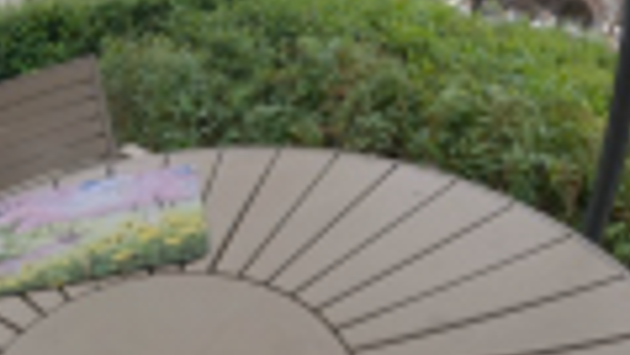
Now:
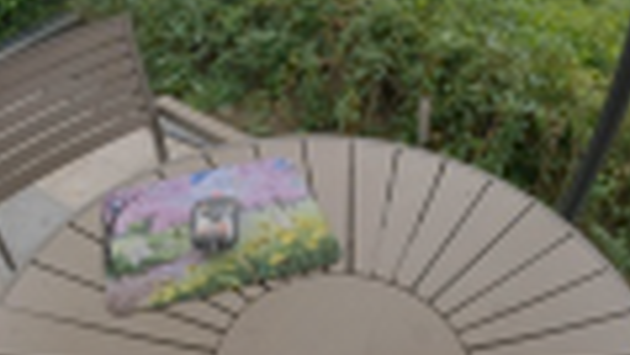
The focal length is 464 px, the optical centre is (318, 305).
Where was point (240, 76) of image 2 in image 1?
hidden
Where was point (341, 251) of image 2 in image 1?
[209, 249]
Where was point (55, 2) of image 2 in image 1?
hidden
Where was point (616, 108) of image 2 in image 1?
[623, 113]
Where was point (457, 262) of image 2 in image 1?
[379, 261]
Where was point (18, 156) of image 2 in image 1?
out of view
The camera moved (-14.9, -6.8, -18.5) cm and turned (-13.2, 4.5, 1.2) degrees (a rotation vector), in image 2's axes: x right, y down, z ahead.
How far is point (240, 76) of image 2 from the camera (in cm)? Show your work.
Match in image 1: hidden, so can't triangulate
Estimated depth ≈ 214.9 cm
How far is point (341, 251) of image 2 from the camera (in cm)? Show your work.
Match in image 1: (209, 249)
Lens distortion: small
Corrected for the turn = (209, 249) rotated by (13.2, -4.5, -1.2) degrees = (160, 136)
Parallax in x = 160 − 341 = -181 px
Pixels from centre = 160 − 318 = -158 px
Depth = (focal length × move right − pixels from centre × move ahead) / parallax = (464 × (-14.9) − (-158) × (-18.5)) / (-181) = (-6913.6 − 2923) / (-181) = -9836.6 / (-181) = 54.3 cm
